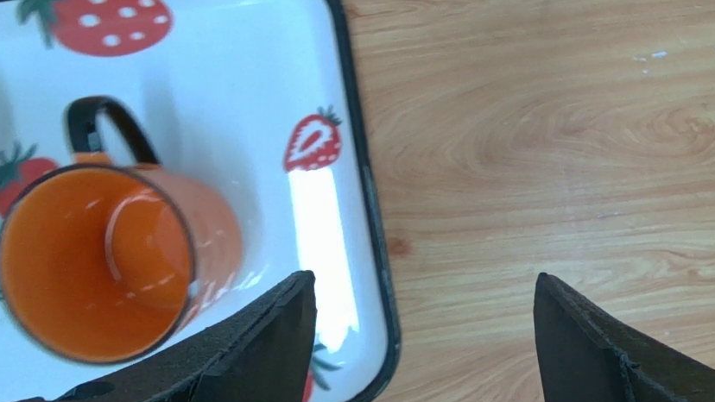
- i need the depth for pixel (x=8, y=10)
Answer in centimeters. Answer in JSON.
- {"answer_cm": 34.0}
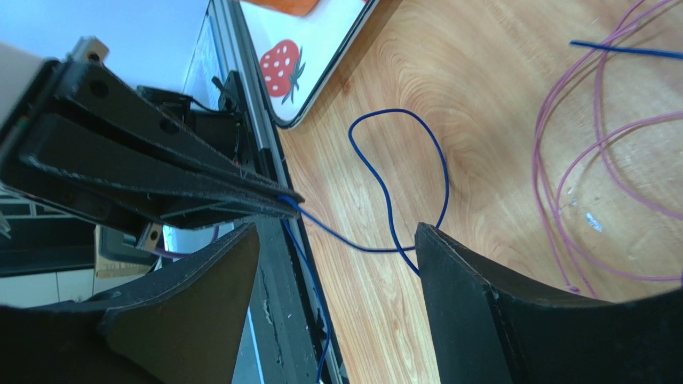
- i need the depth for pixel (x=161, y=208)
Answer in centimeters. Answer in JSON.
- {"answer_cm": 19.7}
